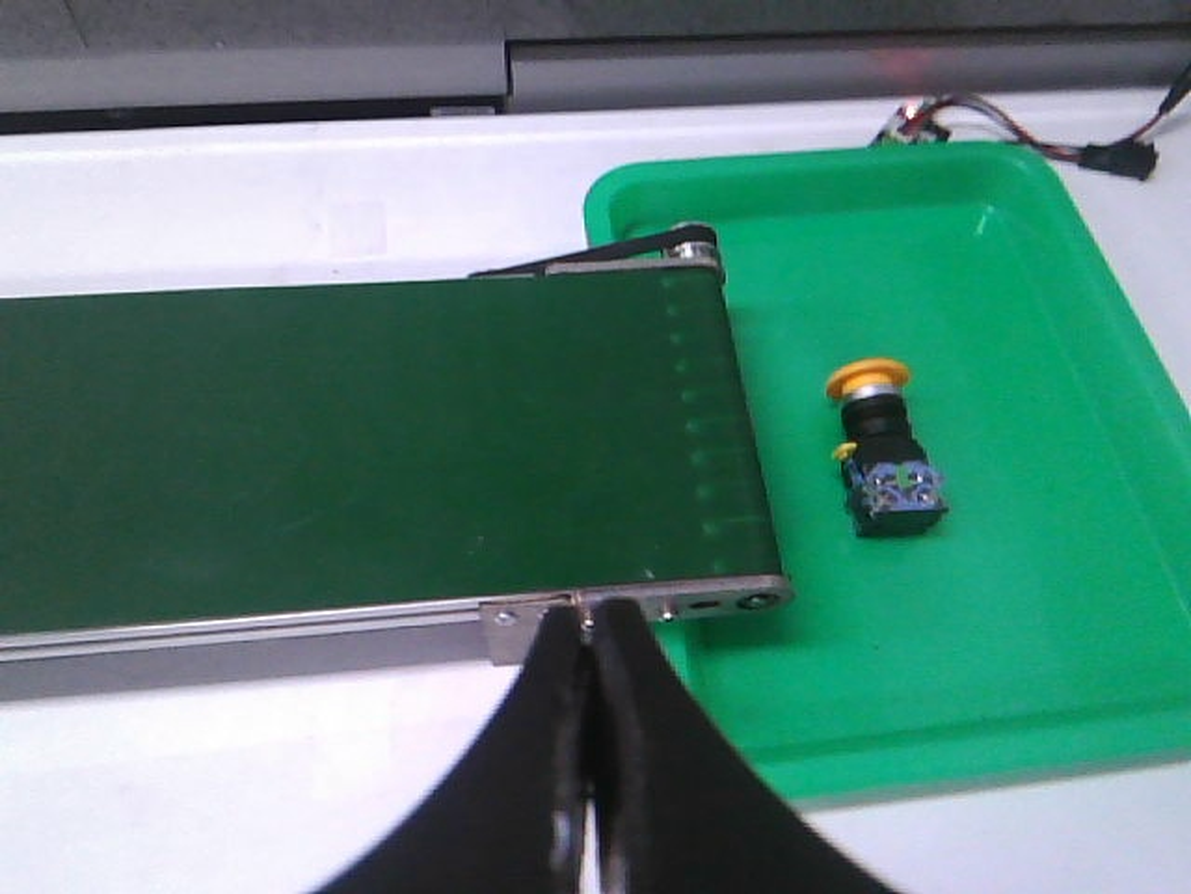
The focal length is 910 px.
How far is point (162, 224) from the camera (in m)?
0.499
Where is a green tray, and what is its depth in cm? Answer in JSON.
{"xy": [1043, 636], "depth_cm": 39.1}
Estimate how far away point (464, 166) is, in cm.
53.4
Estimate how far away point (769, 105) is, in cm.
57.4
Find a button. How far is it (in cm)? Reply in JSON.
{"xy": [879, 449], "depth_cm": 40.5}
